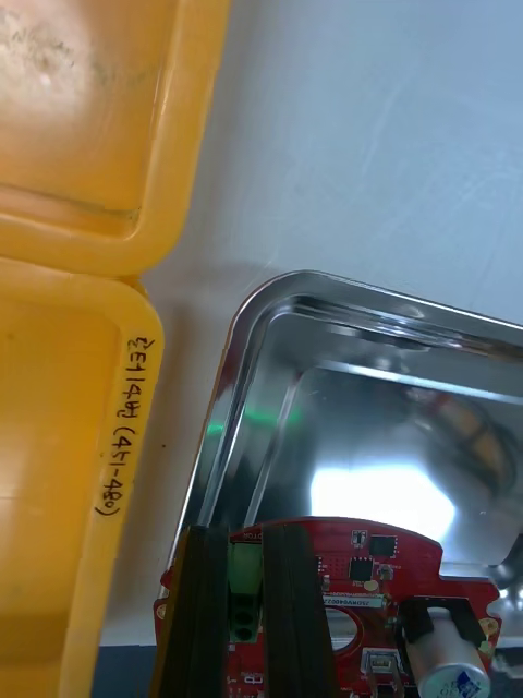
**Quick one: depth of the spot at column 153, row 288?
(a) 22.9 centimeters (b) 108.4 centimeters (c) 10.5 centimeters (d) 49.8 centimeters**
(a)

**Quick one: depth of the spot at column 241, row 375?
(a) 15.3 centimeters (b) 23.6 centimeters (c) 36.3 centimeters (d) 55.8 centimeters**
(b)

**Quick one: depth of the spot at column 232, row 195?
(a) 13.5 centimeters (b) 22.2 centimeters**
(b)

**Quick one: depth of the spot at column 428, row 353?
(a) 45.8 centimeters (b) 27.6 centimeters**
(b)

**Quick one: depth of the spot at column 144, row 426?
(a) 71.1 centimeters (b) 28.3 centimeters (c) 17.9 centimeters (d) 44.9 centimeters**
(c)

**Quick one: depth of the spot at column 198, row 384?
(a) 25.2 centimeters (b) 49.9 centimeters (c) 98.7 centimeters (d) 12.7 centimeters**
(a)

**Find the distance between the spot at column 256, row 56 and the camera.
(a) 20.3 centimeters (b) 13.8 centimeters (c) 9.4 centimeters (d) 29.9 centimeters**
(a)

